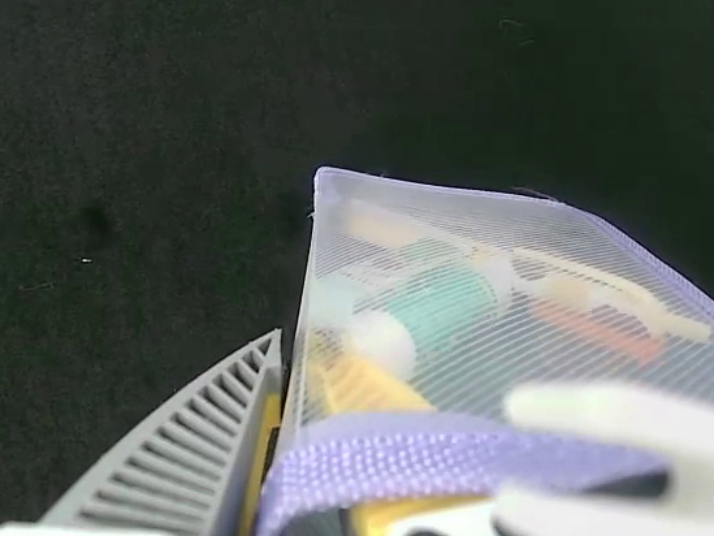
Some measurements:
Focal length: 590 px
distance camera to the surface at (34,288) ... 29.0 centimetres
the surface at (25,229) camera range ... 29.1 centimetres
the surface at (424,146) farther than the surface at (332,176) by ... 4.3 centimetres
how much farther the surface at (191,354) is than the surface at (403,476) ... 20.8 centimetres
distance from the surface at (424,146) to the surface at (34,288) ... 20.6 centimetres
depth to the surface at (115,119) ... 30.2 centimetres
true distance the surface at (332,176) to the surface at (115,119) ... 12.4 centimetres
